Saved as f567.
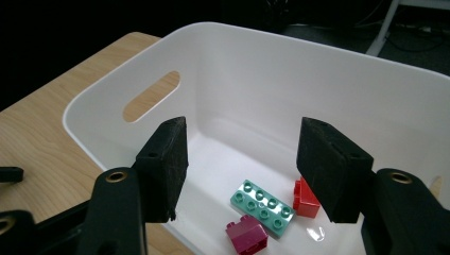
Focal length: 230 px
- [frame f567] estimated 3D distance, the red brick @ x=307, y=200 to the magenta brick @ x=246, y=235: 0.069 m.
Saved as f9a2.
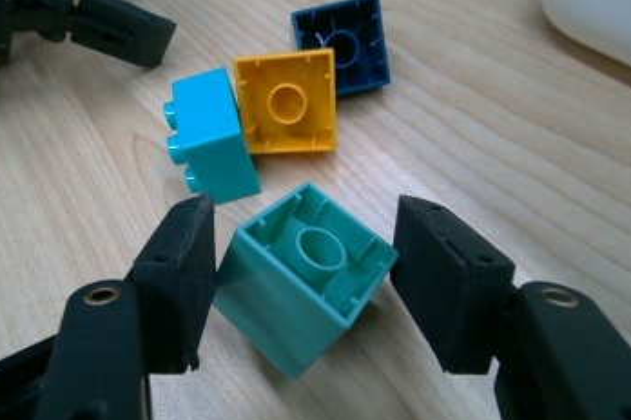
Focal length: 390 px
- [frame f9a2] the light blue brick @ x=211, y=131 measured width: 0.023 m.
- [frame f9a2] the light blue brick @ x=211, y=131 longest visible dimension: 0.044 m.
